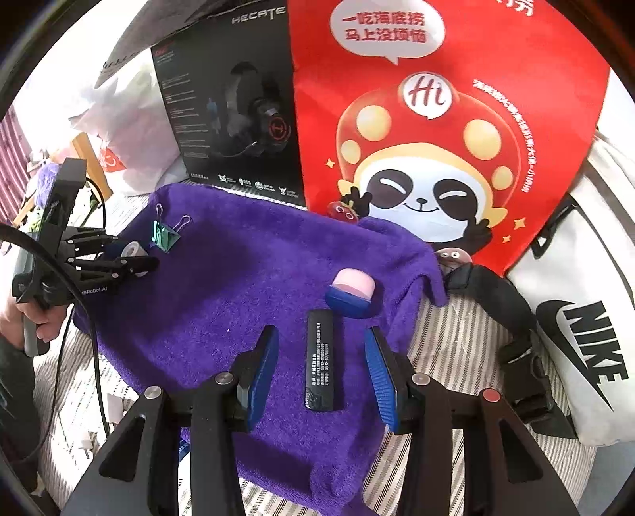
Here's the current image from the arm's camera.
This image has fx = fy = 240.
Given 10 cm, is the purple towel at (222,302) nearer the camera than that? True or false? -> false
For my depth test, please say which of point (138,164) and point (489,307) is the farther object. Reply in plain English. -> I think point (138,164).
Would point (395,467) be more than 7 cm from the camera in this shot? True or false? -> true
